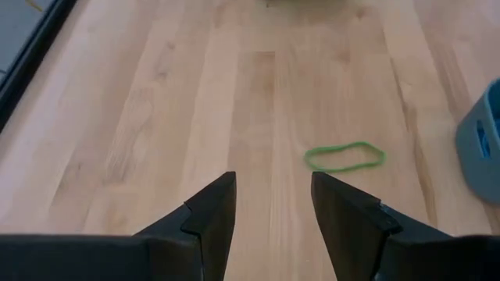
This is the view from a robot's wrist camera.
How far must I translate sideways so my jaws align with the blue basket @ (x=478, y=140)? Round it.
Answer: Right: 0.18 meters
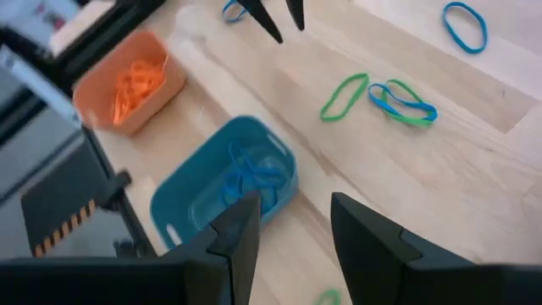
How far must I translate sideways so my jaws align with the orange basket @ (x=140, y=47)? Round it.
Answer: Left: 0.21 meters
